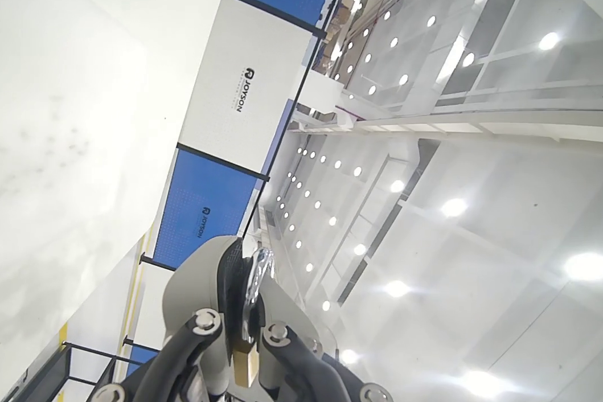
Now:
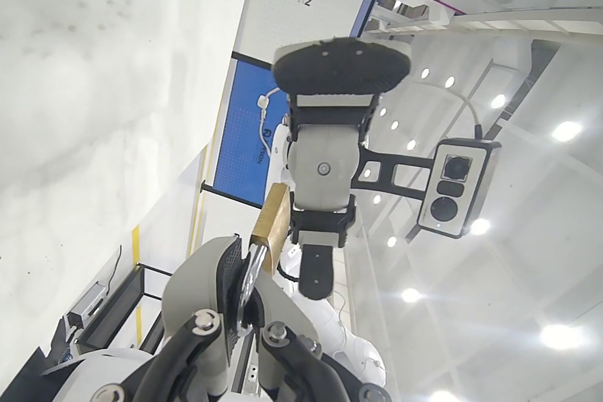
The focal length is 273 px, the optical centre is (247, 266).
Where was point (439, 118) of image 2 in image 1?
[352, 200]
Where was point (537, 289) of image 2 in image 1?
[454, 341]
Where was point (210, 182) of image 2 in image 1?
[150, 254]
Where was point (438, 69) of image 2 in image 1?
[347, 161]
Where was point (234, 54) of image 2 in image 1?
[178, 145]
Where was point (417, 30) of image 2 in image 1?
[328, 131]
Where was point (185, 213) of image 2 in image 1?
[123, 285]
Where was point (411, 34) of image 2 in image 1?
[325, 134]
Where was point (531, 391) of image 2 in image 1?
out of view
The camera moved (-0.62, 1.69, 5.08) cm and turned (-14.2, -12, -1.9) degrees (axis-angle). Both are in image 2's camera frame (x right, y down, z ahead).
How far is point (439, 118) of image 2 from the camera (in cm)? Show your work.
Match in image 1: (352, 200)
Lens distortion: too large to triangulate
Depth by eye ≈ 806.8 cm
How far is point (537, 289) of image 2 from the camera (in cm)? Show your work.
Match in image 1: (454, 341)
Lens distortion: too large to triangulate
Depth by eye ≈ 582.2 cm
